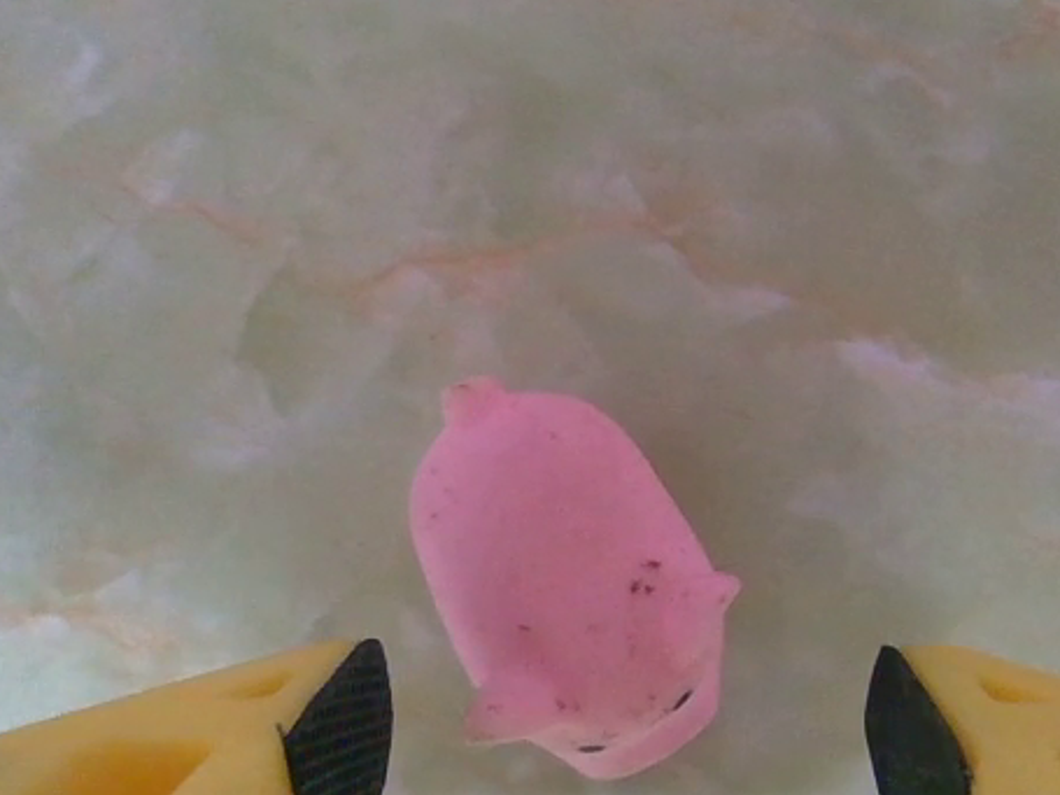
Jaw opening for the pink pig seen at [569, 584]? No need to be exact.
~4 cm.
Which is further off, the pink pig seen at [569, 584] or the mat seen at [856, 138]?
The mat.
